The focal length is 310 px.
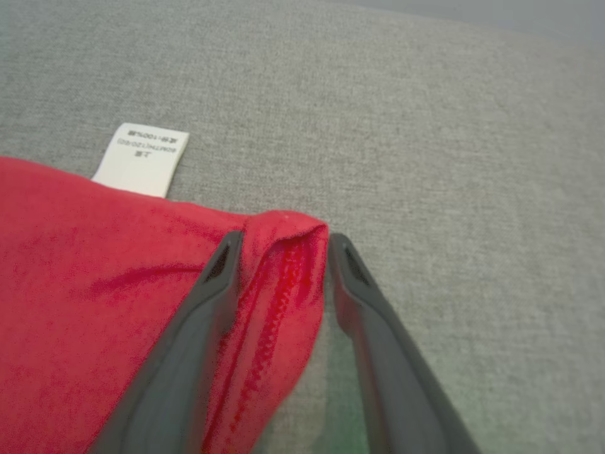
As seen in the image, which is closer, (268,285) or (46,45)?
(268,285)

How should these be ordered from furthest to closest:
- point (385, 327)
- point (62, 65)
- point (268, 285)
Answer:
1. point (62, 65)
2. point (268, 285)
3. point (385, 327)

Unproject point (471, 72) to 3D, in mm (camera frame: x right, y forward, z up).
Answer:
(88, 160, 81)

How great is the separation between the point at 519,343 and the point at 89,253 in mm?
136

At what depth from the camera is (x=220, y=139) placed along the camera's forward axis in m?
0.114

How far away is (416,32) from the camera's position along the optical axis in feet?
0.571

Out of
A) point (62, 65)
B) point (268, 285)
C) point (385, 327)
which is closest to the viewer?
point (385, 327)

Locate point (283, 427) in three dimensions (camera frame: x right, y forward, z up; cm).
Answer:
(-0.5, 7.8, -5.2)

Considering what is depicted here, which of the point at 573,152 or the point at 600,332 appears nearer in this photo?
the point at 600,332

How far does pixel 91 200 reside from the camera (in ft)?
0.313

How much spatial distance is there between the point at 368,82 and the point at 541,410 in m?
0.138

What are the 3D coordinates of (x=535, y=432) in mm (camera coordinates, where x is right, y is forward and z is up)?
(66, 87, -59)

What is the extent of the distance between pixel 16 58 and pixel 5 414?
0.141 m

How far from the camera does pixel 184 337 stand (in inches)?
2.63

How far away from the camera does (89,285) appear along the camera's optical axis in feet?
0.279

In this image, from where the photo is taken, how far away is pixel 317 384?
84 mm

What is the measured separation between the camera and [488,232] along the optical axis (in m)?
0.113

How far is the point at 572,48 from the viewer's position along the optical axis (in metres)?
0.195

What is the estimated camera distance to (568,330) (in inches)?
4.00

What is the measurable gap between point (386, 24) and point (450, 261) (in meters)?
0.145

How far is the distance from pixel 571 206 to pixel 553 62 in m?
0.110

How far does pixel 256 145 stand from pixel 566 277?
0.400ft
